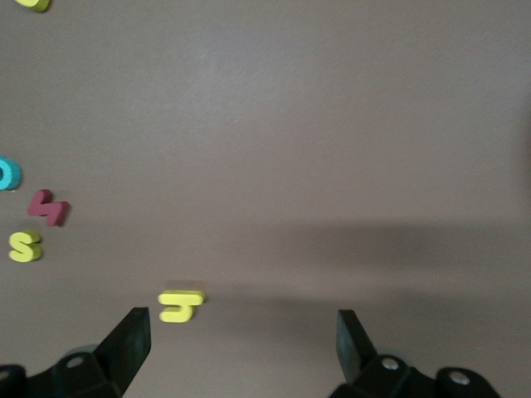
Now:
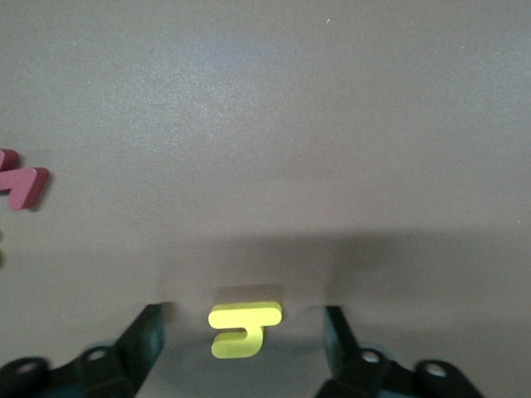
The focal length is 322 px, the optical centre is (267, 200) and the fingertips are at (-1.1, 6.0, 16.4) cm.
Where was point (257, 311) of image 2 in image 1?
[188, 295]
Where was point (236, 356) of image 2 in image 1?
[175, 321]
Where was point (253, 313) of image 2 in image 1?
[186, 296]
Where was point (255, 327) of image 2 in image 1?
[185, 305]
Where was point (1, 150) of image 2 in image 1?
[41, 190]
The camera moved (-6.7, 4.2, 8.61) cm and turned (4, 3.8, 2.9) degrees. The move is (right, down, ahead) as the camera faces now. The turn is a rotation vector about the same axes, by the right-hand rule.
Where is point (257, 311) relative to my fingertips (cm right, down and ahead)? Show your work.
In image 1: (188, 295)
Lens distortion: small
Corrected for the turn = (188, 295) rotated by (-4, -3.8, -2.9) degrees = (168, 327)
Shift in x = 168 - 257 = -89 px
Pixels from centre = 168 - 267 = -99 px
Depth = (focal length · move right - pixels from centre · move ahead) / shift = (322 · (-6.7) - (-99) · 8.61) / (-89) = (-2157.4 - (-852.39)) / (-89) = -1305.01 / (-89) = 14.7 cm
Right of the camera = (x - centre x) · depth / focal length = (257 - 267) · 14.7 / 322 = -0.5 cm
Down from the camera = (y - centre y) · depth / focal length = (311 - 200) · 14.7 / 322 = 5.1 cm
From the fingertips = (right, down, depth) - fingertips = (-0.5, 5.1, 14.7) - (-1.1, 6.0, 16.4) = (0.6, -0.9, -1.7) cm
Between the fingers? maybe
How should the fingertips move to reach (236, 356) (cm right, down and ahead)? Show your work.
In image 1: (175, 321)
Lens distortion: small
Corrected for the turn = (175, 321) rotated by (-4, -3.8, -2.9) degrees = (155, 356)
Shift in x = 155 - 236 = -81 px
Pixels from centre = 155 - 267 = -112 px
Depth = (focal length · move right - pixels from centre · move ahead) / shift = (322 · (-6.7) - (-112) · 8.61) / (-81) = (-2157.4 - (-964.32)) / (-81) = -1193.08 / (-81) = 14.7 cm
Right of the camera = (x - centre x) · depth / focal length = (236 - 267) · 14.7 / 322 = -1.4 cm
Down from the camera = (y - centre y) · depth / focal length = (356 - 200) · 14.7 / 322 = 7.1 cm
From the fingertips = (right, down, depth) - fingertips = (-1.4, 7.1, 14.7) - (-1.1, 6.0, 16.4) = (-0.3, 1.1, -1.7) cm
Between the fingers? maybe
